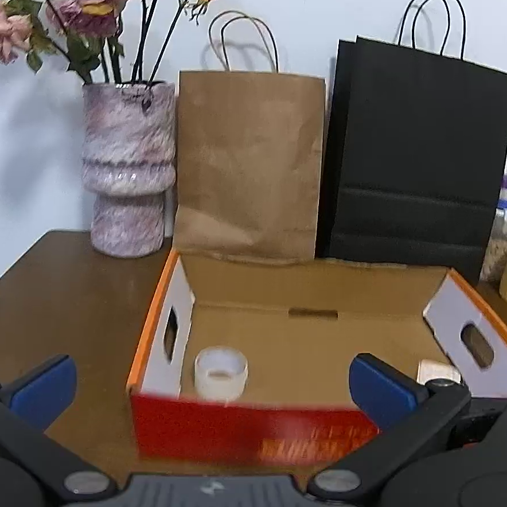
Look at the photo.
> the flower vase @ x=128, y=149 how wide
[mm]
Roughly 124 millimetres.
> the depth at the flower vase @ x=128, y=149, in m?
Roughly 0.519 metres.
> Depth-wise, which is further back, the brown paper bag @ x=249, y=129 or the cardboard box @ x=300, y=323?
The brown paper bag.
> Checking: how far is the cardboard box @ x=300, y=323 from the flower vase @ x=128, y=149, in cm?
Roughly 29.5 centimetres.
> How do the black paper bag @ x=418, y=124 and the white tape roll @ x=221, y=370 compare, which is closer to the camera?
The white tape roll.
